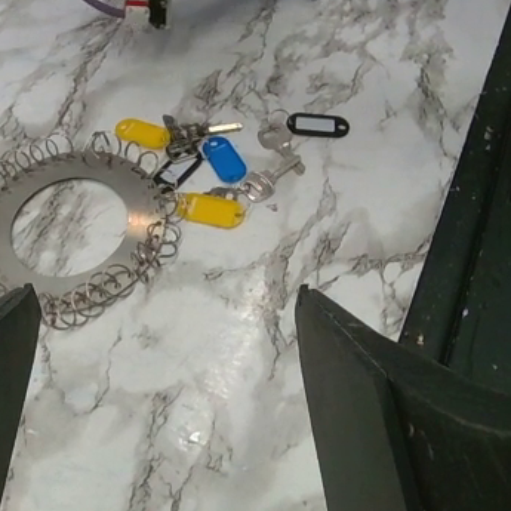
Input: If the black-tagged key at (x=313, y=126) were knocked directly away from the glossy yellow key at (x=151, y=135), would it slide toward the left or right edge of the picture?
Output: Right.
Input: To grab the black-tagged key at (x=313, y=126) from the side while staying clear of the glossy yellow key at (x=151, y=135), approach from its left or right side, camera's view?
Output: Right.
